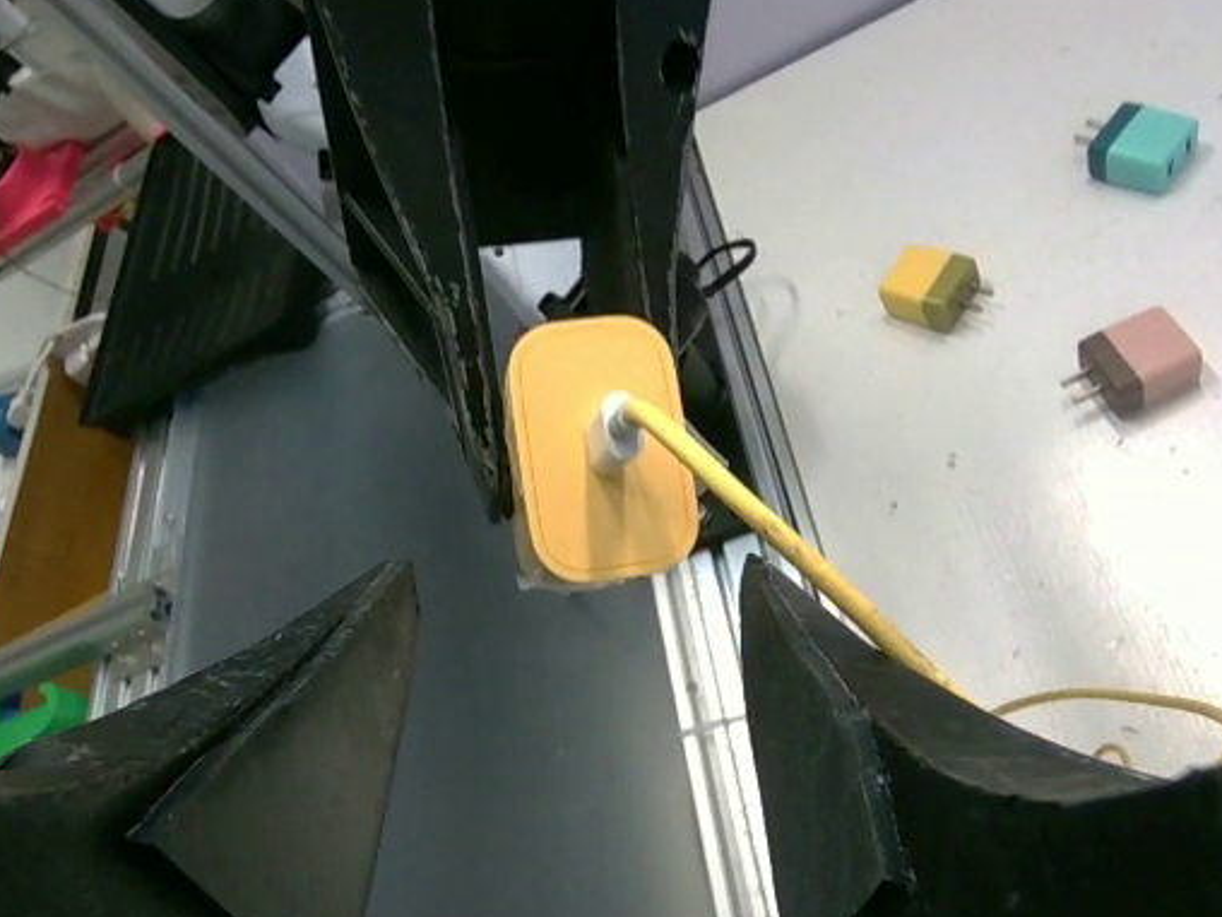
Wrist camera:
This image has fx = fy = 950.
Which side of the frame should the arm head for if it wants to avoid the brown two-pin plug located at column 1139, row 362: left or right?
left
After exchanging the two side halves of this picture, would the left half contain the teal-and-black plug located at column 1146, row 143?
yes
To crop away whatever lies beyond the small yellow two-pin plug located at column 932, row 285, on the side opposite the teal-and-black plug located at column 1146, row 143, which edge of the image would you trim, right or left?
left
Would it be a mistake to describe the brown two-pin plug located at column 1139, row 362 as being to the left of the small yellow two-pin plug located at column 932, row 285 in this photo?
yes
